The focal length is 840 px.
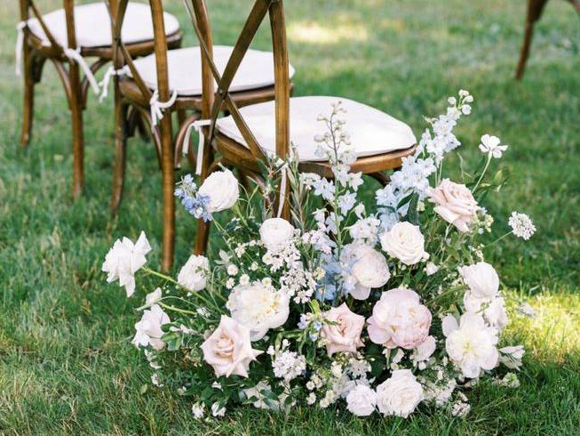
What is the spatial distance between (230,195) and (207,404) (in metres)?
0.49

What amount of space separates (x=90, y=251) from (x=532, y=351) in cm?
143

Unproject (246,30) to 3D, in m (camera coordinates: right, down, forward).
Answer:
(-0.10, -0.42, 1.88)

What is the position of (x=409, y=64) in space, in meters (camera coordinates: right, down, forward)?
(0.75, -0.96, 5.22)

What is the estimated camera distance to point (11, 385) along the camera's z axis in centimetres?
205

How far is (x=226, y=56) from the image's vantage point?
2717 millimetres

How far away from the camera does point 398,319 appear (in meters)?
1.84

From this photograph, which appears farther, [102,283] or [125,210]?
[125,210]

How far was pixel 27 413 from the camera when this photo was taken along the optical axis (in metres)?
1.97

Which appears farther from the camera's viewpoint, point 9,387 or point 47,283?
point 47,283

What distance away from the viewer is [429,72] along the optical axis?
4.96m

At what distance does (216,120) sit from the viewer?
7.33 feet

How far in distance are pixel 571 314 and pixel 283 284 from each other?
0.97 m

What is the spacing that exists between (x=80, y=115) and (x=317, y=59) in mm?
2432

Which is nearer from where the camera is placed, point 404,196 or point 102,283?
point 404,196

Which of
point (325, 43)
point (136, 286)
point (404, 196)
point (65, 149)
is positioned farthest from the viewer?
point (325, 43)

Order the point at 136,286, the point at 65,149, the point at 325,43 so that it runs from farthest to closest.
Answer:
the point at 325,43
the point at 65,149
the point at 136,286

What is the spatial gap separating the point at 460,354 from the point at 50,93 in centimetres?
347

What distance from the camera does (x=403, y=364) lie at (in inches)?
77.0

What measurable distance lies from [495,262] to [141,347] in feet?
3.92

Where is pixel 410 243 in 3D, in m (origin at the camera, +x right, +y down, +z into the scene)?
(0.26, 0.06, 1.83)

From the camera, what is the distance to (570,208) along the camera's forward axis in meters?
3.12

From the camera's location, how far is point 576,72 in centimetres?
488
